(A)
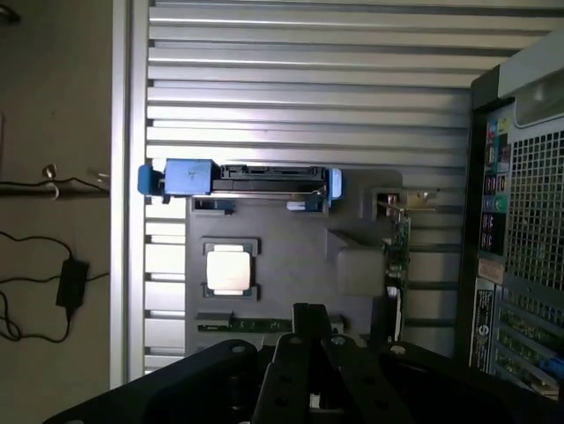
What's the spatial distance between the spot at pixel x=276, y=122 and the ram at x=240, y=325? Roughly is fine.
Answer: 8 inches
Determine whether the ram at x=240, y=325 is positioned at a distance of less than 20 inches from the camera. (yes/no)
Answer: Yes
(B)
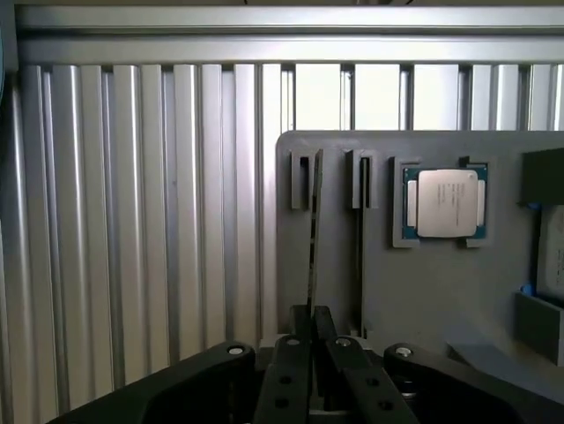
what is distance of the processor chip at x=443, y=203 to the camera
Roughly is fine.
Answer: 8 inches
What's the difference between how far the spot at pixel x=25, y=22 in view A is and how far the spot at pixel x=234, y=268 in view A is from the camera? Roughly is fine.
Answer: 34 inches
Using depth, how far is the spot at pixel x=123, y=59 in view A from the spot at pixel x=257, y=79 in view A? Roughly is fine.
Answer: 6 inches
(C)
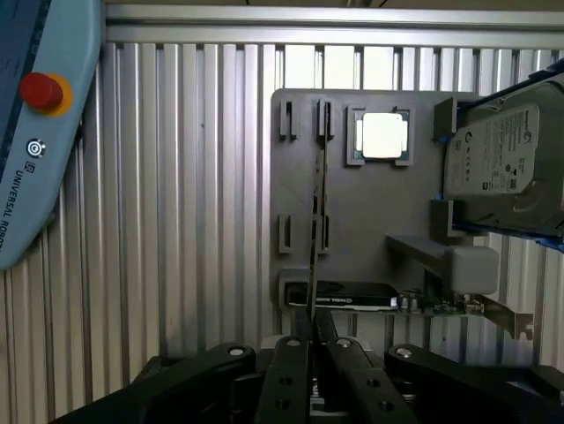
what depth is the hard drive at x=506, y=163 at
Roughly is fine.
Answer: 10 inches
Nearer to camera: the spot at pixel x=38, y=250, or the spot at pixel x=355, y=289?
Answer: The spot at pixel x=355, y=289
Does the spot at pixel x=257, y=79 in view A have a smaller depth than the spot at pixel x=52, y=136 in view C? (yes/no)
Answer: No
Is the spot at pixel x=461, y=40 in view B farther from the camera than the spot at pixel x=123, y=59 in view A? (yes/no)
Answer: No
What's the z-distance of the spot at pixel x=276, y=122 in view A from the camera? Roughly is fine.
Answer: 14 inches
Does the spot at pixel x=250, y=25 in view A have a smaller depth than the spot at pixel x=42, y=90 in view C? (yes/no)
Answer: No
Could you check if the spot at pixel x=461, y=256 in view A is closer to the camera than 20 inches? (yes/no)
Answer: Yes
